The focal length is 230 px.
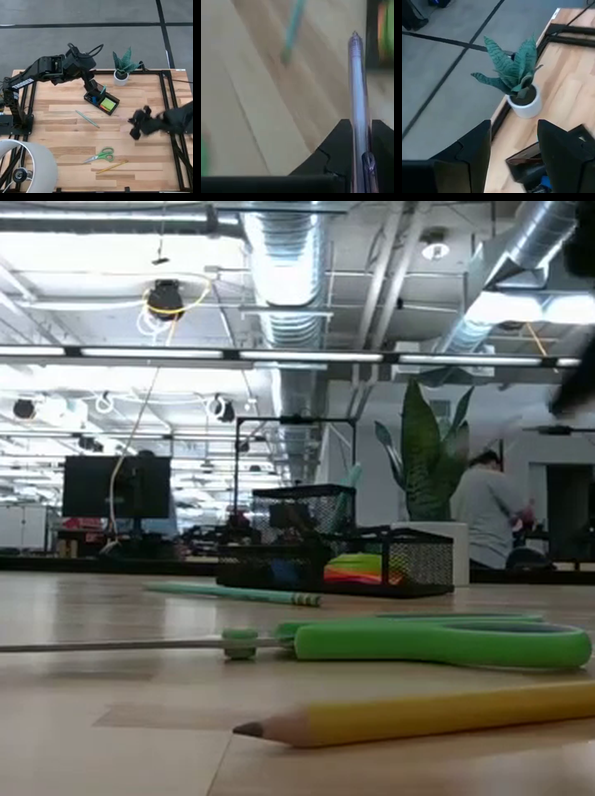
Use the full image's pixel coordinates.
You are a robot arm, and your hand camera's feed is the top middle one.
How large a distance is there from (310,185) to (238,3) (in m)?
0.37

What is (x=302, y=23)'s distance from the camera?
31.8 centimetres

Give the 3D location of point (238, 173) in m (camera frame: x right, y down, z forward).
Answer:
(-0.057, 0.076, 0.249)

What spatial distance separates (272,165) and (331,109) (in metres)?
0.08

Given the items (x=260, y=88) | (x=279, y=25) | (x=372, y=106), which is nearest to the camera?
(x=372, y=106)

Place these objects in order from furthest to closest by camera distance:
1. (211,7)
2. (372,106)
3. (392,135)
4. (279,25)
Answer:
(211,7) → (279,25) → (372,106) → (392,135)

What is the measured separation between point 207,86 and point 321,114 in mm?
145

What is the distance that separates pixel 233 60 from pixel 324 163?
0.893ft

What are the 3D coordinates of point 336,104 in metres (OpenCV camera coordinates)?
(0.044, 0.008, 0.257)

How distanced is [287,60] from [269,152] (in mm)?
113

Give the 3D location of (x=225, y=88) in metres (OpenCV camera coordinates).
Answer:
(-0.084, -0.010, 0.298)

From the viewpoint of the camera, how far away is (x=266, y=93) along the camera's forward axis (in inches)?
11.11

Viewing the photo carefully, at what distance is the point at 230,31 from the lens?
0.34m

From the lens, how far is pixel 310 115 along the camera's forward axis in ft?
0.85

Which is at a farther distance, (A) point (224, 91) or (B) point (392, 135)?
(A) point (224, 91)

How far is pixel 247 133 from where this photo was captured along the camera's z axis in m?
0.27

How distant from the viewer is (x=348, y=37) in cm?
29.2

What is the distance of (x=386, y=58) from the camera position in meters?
0.25

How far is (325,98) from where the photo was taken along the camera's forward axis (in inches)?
10.36

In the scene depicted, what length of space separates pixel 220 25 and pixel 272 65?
110 millimetres

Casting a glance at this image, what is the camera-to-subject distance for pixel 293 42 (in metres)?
0.31

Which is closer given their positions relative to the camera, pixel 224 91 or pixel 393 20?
pixel 393 20

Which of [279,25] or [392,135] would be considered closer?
[392,135]
